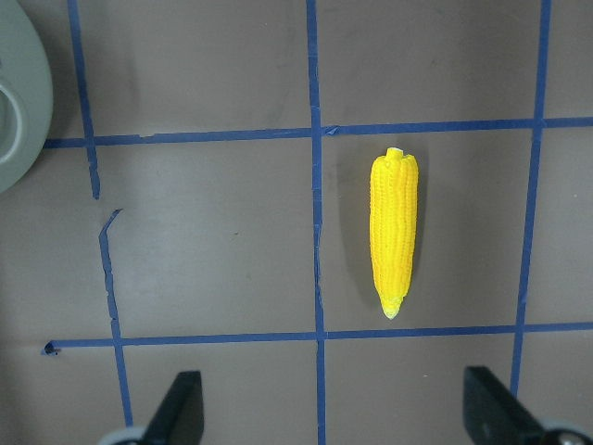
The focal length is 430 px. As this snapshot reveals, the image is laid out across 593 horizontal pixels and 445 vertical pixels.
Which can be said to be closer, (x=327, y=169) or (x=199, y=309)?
(x=327, y=169)

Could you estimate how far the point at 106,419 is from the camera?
21.48 inches

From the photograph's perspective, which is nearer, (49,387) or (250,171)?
(250,171)

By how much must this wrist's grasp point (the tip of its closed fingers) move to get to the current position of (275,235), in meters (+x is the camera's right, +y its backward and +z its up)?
(-0.037, -0.328, 0.044)

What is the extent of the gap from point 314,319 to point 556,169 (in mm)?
318

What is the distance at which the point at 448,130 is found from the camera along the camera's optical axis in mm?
460

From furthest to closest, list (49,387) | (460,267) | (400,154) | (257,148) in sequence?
(49,387) → (460,267) → (257,148) → (400,154)

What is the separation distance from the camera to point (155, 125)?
0.459 meters

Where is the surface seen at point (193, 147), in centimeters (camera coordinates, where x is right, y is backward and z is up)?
(-11.3, -46.4, 8.2)

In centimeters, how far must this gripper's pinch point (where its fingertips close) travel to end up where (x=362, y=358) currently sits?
38.5

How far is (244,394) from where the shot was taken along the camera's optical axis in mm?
536

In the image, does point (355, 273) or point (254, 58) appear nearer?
point (254, 58)

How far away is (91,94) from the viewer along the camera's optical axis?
451mm

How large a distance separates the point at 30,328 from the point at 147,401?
0.167 meters

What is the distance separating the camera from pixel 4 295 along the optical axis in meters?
0.506

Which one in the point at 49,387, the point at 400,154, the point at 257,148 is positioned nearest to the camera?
the point at 400,154

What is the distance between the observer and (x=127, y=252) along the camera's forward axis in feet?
1.617

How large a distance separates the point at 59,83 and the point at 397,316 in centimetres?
45.3

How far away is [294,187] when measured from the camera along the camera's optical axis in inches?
18.70

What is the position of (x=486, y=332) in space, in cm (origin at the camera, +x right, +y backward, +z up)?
(22.7, -51.6, -13.0)

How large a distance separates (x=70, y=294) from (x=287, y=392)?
28.6 cm

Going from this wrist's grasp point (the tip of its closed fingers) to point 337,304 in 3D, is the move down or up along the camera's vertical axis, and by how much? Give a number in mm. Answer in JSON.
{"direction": "down", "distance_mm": 37}

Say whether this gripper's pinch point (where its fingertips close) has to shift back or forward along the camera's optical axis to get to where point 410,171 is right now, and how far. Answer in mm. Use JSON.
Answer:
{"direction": "forward", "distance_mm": 267}

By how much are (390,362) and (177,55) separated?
425 millimetres

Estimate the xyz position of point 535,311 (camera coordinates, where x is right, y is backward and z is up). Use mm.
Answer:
(282, -510, -103)

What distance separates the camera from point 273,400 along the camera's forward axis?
0.539m

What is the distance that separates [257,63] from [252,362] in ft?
1.130
